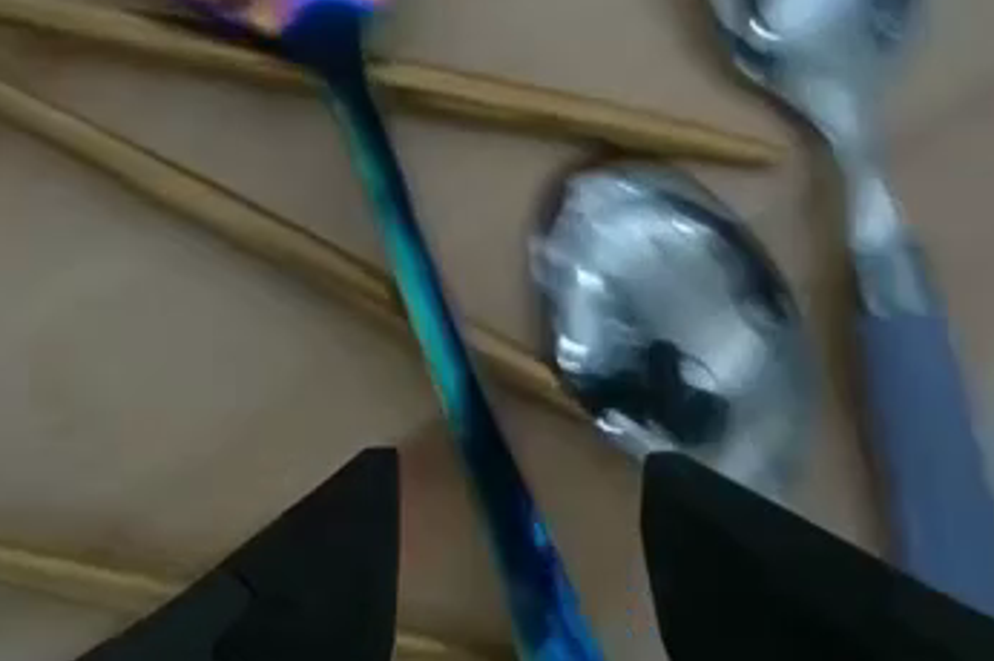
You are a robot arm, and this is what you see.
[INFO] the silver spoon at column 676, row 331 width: 4.6 centimetres
